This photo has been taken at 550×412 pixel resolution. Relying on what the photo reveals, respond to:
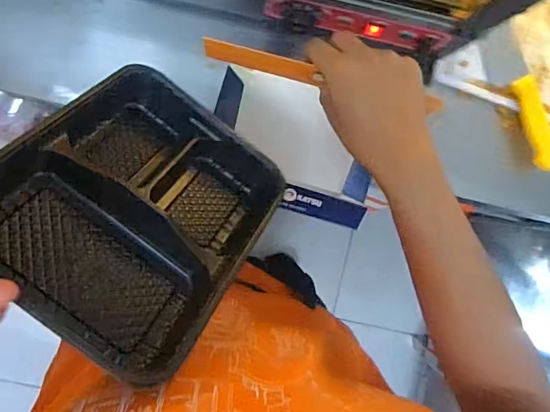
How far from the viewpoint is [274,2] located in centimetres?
59.0

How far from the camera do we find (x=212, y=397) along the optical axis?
268mm

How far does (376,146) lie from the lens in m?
0.40

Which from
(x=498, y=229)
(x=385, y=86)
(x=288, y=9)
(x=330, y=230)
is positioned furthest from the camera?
(x=330, y=230)

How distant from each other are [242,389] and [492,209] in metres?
0.68

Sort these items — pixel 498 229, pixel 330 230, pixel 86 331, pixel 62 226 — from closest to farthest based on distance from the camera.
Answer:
pixel 86 331
pixel 62 226
pixel 498 229
pixel 330 230

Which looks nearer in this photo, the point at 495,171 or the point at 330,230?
the point at 495,171

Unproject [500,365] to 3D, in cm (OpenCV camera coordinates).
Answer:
(17.7, 12.6, 39.0)

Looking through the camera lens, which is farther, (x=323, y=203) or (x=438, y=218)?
(x=323, y=203)

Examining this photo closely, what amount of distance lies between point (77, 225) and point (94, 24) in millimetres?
489

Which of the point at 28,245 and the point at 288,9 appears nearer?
the point at 28,245

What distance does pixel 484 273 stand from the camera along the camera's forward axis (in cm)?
40.0

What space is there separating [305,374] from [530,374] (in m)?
0.19

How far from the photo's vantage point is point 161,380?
27.6 centimetres

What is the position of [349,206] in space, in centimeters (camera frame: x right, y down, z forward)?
(9.2, 0.1, 59.5)

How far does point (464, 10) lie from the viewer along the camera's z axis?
1.860ft

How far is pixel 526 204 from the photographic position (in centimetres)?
80.0

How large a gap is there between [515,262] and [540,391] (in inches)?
44.40

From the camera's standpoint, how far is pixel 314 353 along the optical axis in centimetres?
36.1

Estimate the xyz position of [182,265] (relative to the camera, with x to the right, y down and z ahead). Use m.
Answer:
(-0.066, 0.042, 0.338)

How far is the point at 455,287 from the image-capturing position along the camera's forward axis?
1.309 feet

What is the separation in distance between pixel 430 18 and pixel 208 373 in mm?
497

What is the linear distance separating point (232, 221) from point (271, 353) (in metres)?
0.11
